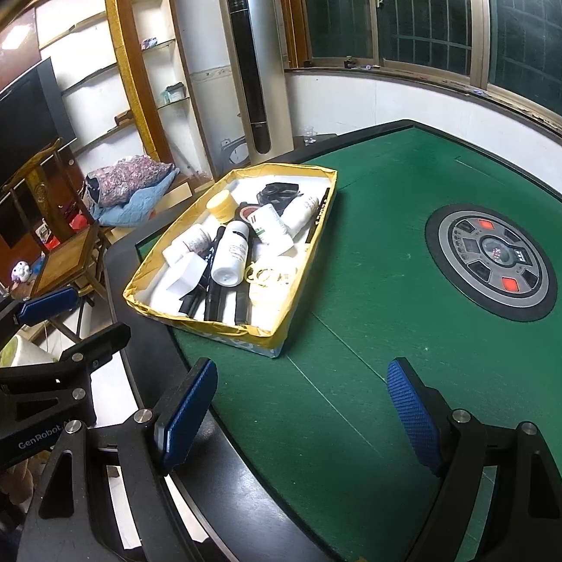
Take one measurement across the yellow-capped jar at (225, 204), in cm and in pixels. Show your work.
Actual size: about 3.6 cm
Endpoints: (212, 215), (234, 198)
Size in the image = sqrt((234 - 212)^2 + (215 - 198)^2) = 28 px
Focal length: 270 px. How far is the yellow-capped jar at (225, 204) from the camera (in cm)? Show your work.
Depth = focal length * actual size / size in the image = 270 * 3.6 / 28 = 34.7 cm
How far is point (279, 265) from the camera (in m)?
0.276
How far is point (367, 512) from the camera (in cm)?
14.3
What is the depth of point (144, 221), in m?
1.268
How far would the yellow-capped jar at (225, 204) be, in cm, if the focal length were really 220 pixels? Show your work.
Depth = focal length * actual size / size in the image = 220 * 3.6 / 28 = 28.3 cm
